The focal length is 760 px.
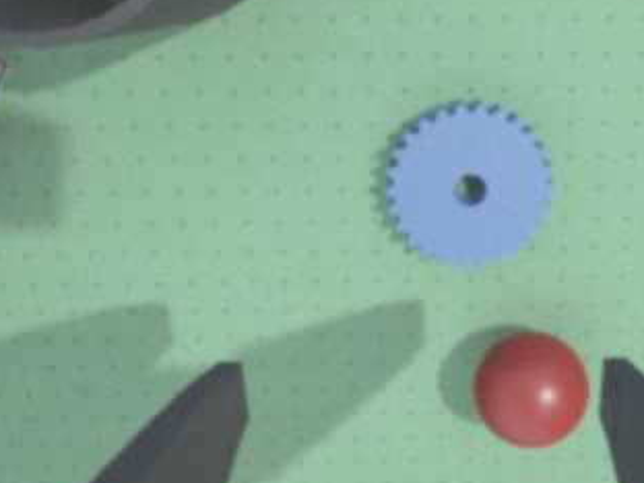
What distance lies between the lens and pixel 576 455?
275mm

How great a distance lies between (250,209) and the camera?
0.260 meters

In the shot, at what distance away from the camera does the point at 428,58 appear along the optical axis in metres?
0.236

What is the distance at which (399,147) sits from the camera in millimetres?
236

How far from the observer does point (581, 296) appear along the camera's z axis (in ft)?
0.834

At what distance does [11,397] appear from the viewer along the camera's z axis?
0.969 feet

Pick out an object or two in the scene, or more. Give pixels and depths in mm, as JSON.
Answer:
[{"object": "ball", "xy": [531, 389], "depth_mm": 227}, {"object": "gear", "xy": [477, 213], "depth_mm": 236}]

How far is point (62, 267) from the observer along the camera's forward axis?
10.85 inches
